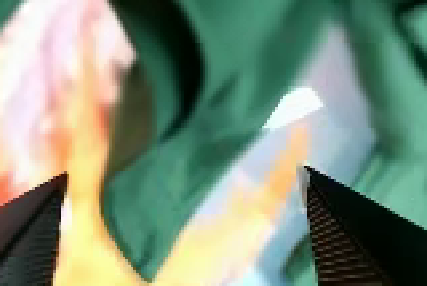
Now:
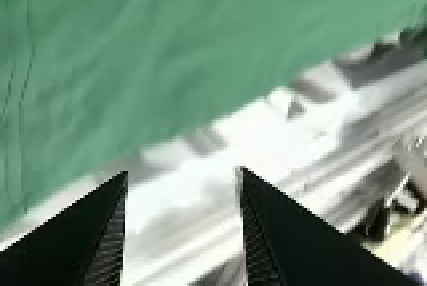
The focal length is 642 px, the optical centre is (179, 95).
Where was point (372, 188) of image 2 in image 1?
out of view
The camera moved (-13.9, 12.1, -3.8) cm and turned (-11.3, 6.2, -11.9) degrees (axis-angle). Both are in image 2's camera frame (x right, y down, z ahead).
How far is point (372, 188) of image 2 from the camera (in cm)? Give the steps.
Match in image 1: out of view, so can't triangulate
Estimated depth ≈ 69.8 cm
